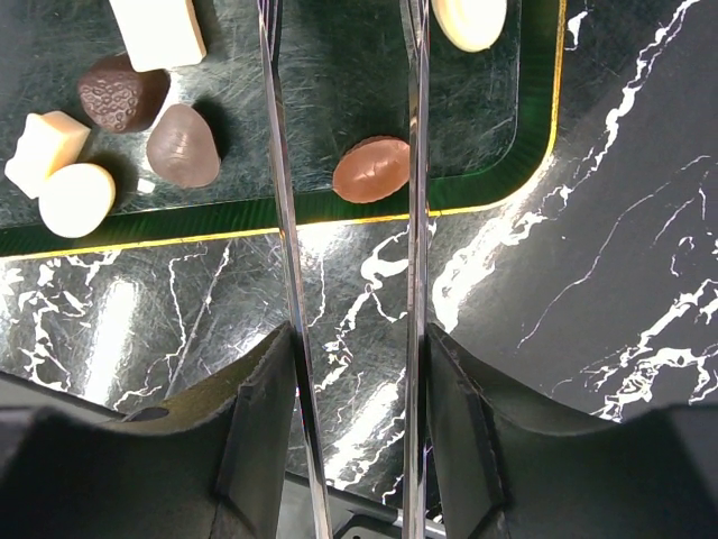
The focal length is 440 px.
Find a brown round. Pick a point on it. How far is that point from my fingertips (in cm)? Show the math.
Where the fingertips would meet: pixel (358, 331), depth ≈ 14.9 cm
Brown round: pixel (373, 171), depth ≈ 18.7 cm
Forward = object depth - fingertip depth = 18.7 - 14.9 = 3.8 cm
Right of the fingertips ≈ 0.6 cm
Down from the fingertips ≈ -6.3 cm
Distance = sqrt(forward^2 + right^2 + down^2) = sqrt(3.8^2 + 0.6^2 + (-6.3)^2) = 7.4 cm
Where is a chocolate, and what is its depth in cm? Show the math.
Location: (123, 100)
Edge pixels: (104, 129), (132, 68)
Span in the image = sqrt((132 - 104)^2 + (129 - 68)^2) = 67 px
Physical span ≈ 2.8 cm
Depth = focal length * physical span / span in the image = 440 * 2.8 / 67 = 18.4 cm
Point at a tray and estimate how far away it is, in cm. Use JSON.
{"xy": [495, 98], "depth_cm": 18.8}
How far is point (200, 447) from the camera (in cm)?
6.1
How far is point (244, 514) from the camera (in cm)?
8.2
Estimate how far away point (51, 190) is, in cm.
19.7
